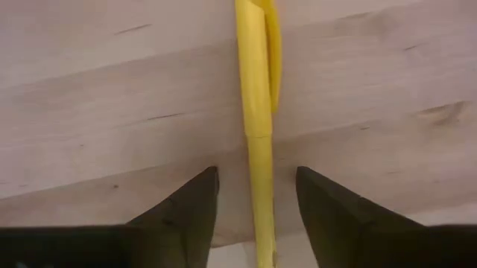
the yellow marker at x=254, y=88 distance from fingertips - 4.0 centimetres
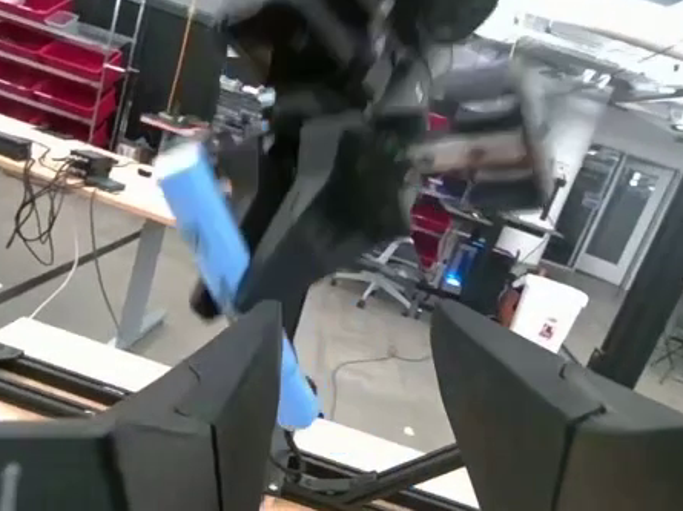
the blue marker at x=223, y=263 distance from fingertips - 7.5 centimetres
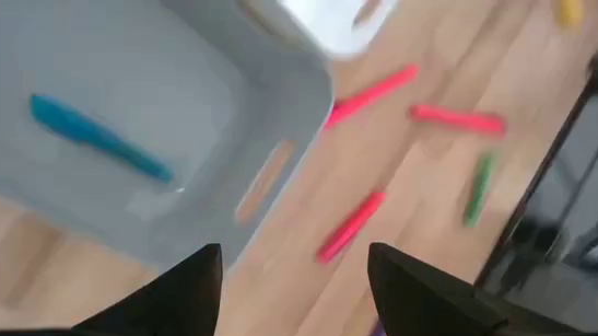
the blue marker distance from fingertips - 16.5 centimetres
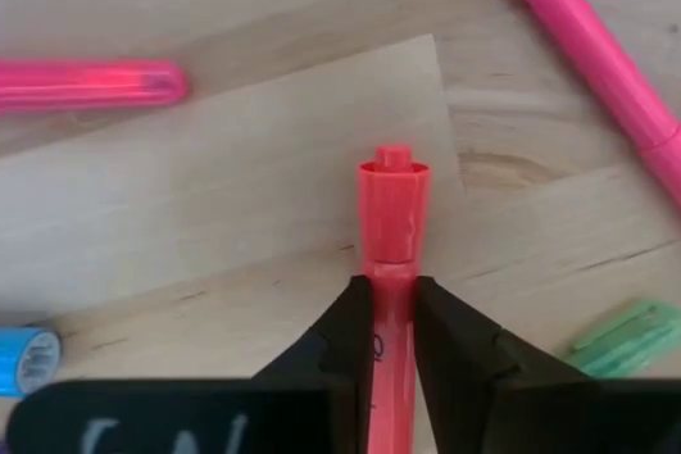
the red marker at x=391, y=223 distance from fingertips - 2.4 centimetres
